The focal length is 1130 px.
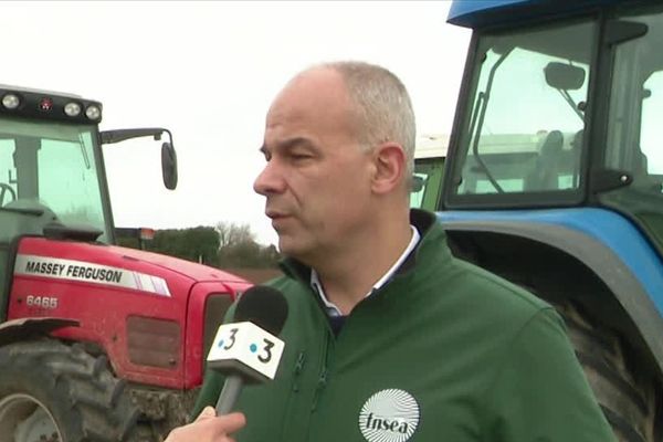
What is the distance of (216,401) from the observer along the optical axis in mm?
2121

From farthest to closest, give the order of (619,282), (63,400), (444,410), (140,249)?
(140,249)
(63,400)
(619,282)
(444,410)

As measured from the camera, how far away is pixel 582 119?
3906 mm

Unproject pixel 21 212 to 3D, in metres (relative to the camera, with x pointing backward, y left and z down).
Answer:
(-6.43, 1.77, -0.05)

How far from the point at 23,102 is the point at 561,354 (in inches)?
203

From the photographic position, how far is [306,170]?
6.34 feet

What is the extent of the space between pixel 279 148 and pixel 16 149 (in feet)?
15.7

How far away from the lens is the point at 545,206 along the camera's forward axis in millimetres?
3979

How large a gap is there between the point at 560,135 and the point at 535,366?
7.49 ft

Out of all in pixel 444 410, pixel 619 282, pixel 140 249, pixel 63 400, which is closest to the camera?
pixel 444 410

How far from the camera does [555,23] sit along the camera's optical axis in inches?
158

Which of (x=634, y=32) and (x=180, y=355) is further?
(x=180, y=355)

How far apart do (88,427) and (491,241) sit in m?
2.45

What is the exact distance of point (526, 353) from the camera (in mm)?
1819

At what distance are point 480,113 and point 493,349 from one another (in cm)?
255

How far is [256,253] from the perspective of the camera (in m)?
20.5

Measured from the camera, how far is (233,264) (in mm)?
20094

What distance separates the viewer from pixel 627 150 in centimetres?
379

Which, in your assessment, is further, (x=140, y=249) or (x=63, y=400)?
(x=140, y=249)

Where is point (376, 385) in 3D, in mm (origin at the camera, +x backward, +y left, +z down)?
(-1866, -74, 272)

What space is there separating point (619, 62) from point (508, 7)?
0.46 m

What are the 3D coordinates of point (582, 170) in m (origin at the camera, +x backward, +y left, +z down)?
(-3.85, -0.86, -0.17)

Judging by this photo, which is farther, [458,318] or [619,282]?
[619,282]
